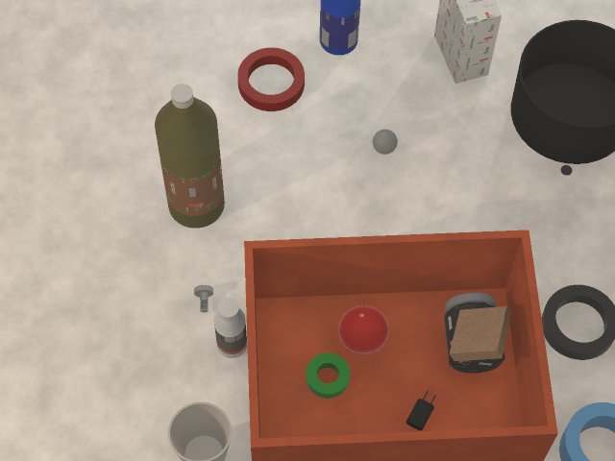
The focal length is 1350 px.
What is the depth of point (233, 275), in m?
2.044
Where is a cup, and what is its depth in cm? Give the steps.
Pixel: (200, 432)
Edges: (168, 431), (231, 431)
Apparent size = 231 - 168 = 63 px
Real size ≈ 8.6 cm
Depth = focal length · real size / apparent size = 1350 · 8.6 / 63 = 184.3 cm
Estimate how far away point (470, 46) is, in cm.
212.2
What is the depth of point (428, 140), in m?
2.158
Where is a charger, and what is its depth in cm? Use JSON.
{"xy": [420, 413], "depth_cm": 192.4}
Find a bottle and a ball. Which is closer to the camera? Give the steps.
Bottle: pixel (190, 158), depth ≈ 189.6 cm
Ball: pixel (384, 141), depth ≈ 211.3 cm
Compare the depths: 189.6 < 211.3
Closer: bottle
